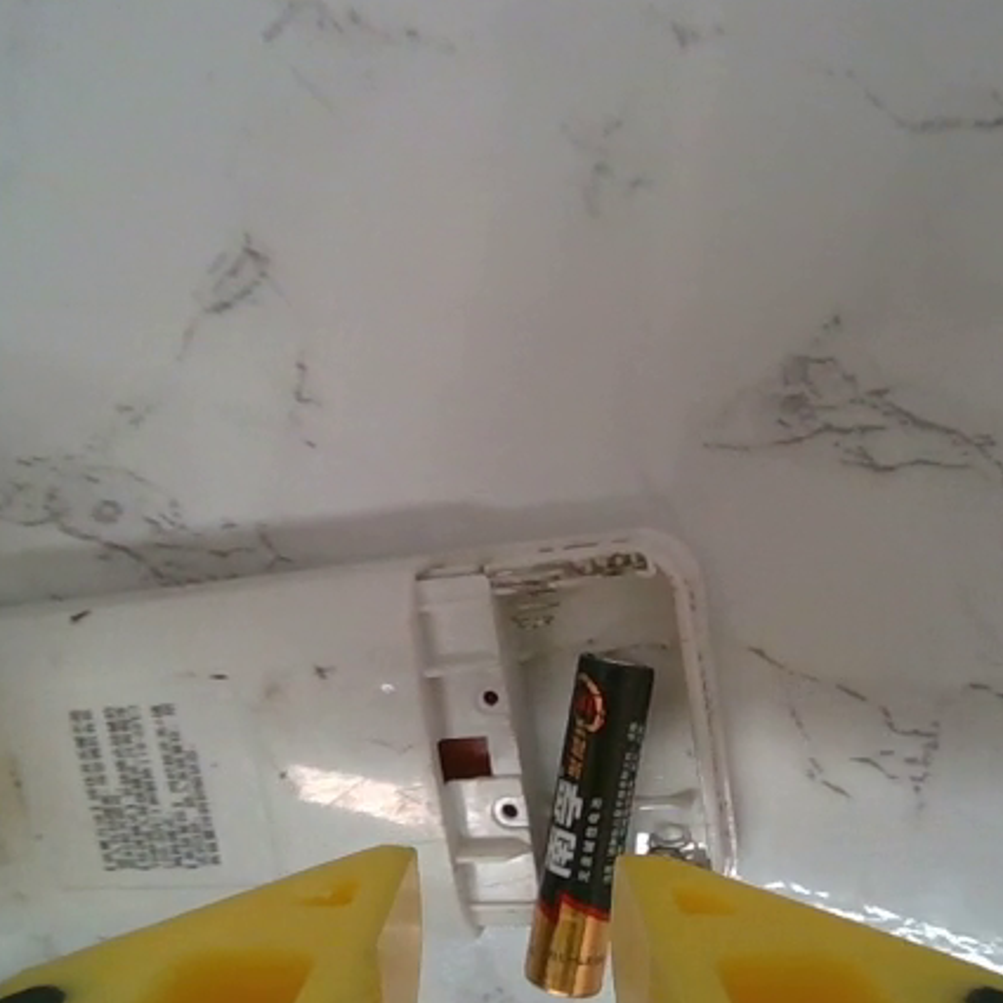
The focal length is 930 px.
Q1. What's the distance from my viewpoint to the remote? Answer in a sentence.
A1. Along the camera's viewing axis, the remote is 13.2 centimetres out.

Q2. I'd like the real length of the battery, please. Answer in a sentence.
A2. At full length, the battery measures close to 4.3 centimetres.

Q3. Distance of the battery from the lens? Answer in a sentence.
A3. The camera depth at the battery is 11.8 centimetres.

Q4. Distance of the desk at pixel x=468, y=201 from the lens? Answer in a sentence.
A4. Looking through the camera, the desk is about 12.9 centimetres away.

